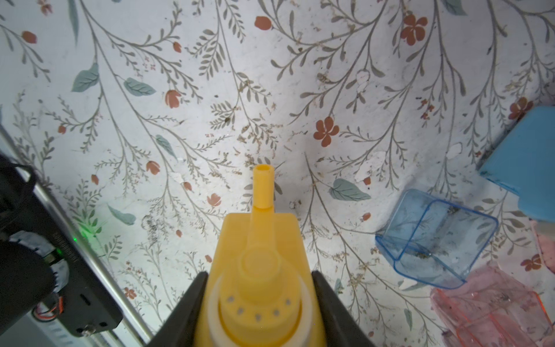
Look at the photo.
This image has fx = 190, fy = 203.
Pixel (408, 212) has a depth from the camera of 15.7 centimeters.
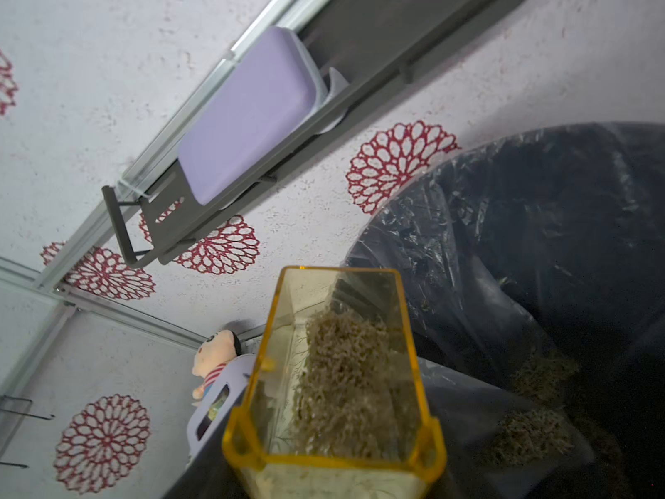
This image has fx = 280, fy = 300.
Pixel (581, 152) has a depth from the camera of 15.8 centimeters.
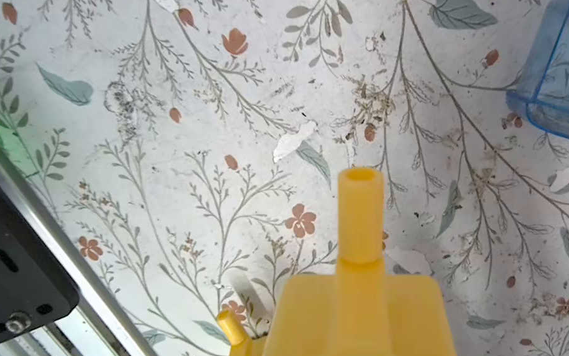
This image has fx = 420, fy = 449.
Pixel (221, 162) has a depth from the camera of 24.4 centimeters.
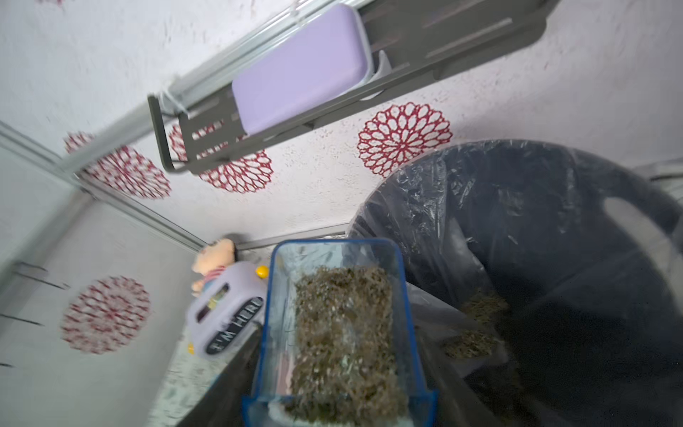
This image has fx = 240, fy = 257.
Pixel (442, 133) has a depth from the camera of 41.6 centimeters.
